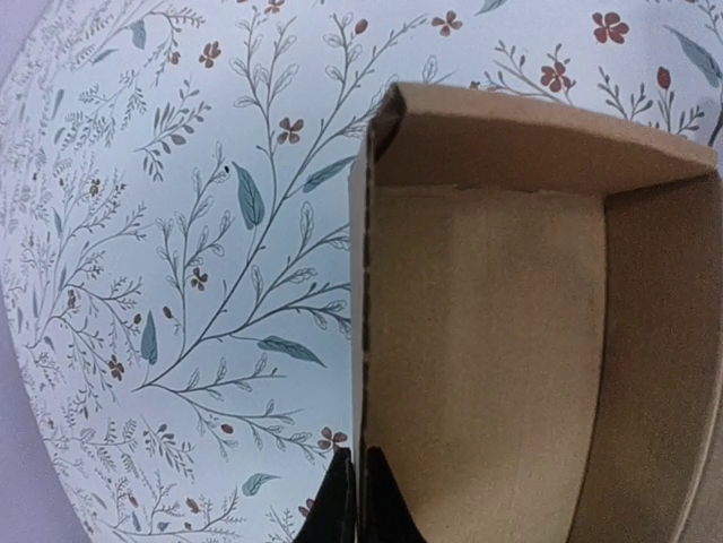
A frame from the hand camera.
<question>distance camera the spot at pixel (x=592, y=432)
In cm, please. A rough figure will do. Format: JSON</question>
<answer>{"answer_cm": 12}</answer>
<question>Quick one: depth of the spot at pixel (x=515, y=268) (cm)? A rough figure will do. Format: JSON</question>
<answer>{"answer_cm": 11}</answer>
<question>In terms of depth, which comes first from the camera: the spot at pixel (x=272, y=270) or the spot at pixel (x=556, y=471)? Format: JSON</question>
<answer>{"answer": "spot at pixel (x=556, y=471)"}</answer>
